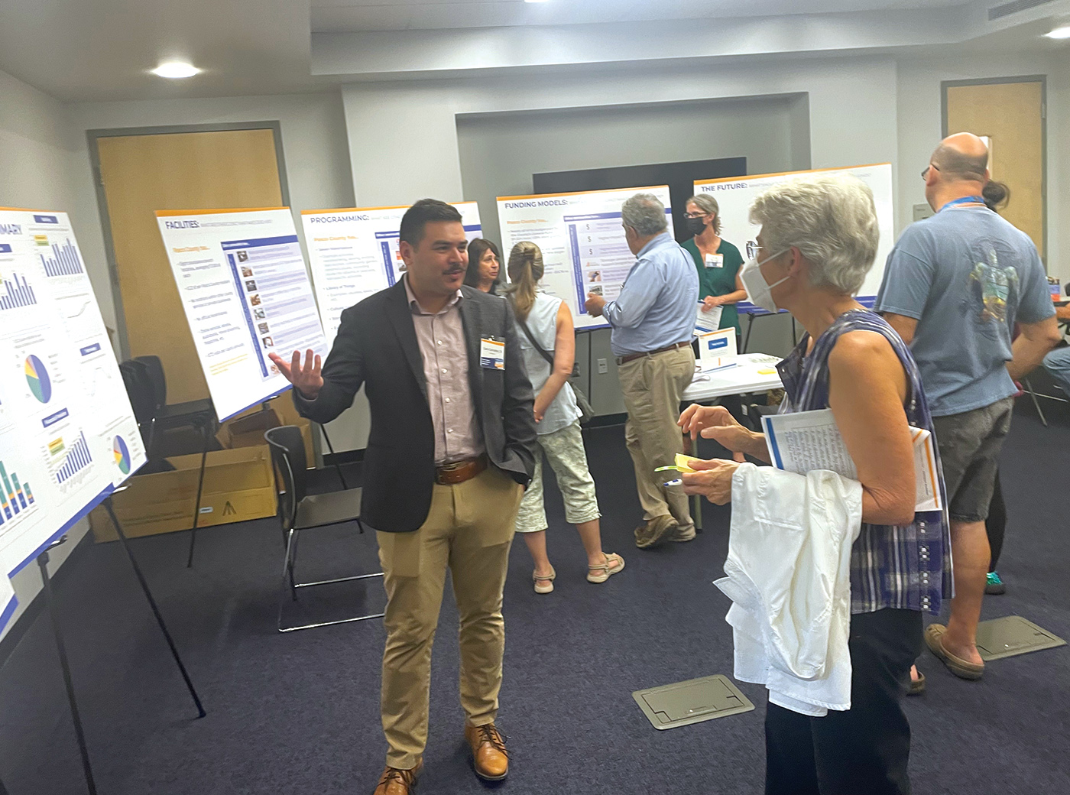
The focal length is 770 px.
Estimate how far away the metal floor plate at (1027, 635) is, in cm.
264.1
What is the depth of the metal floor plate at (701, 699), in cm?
240.8
